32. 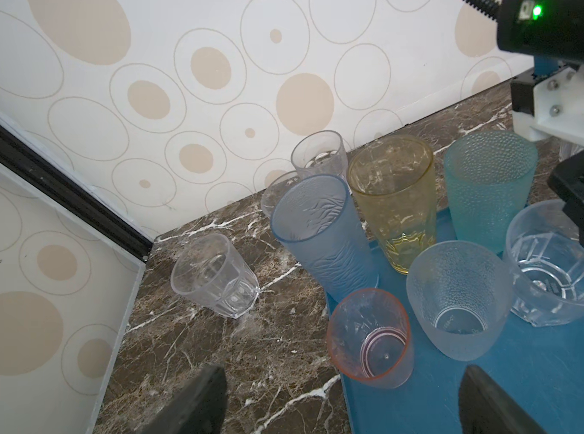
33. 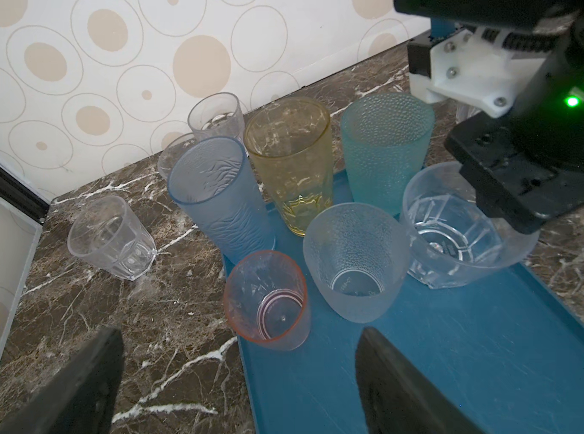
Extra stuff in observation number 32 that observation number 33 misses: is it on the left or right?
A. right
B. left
B
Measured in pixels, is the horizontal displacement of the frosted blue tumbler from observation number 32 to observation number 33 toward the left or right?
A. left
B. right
A
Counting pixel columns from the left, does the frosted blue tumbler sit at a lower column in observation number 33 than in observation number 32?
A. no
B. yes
B
